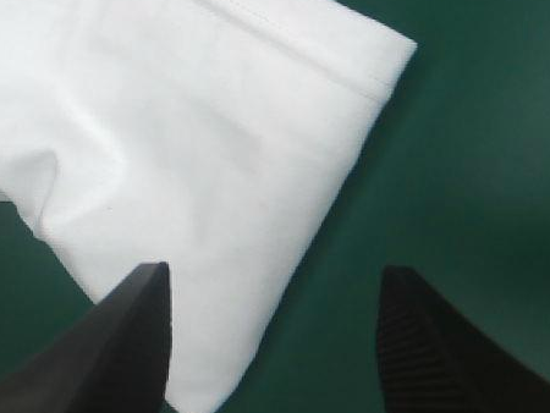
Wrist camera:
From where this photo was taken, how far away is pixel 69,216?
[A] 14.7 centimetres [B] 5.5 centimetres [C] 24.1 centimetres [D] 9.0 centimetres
C
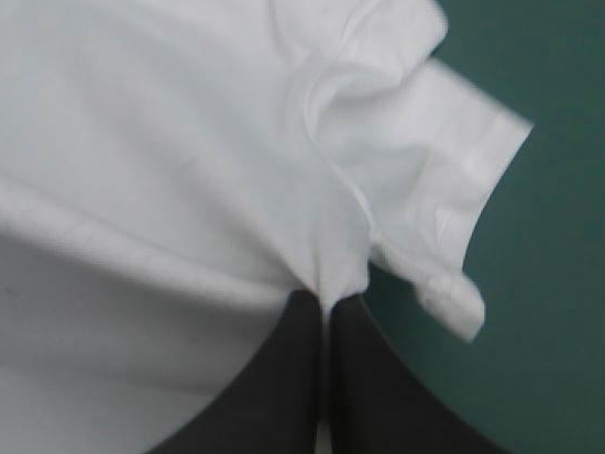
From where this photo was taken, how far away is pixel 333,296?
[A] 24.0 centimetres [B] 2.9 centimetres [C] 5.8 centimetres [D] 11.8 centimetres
D
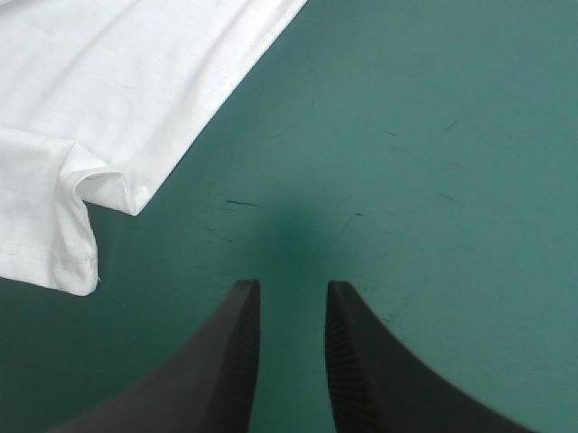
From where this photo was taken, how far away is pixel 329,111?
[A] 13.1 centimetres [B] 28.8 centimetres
B
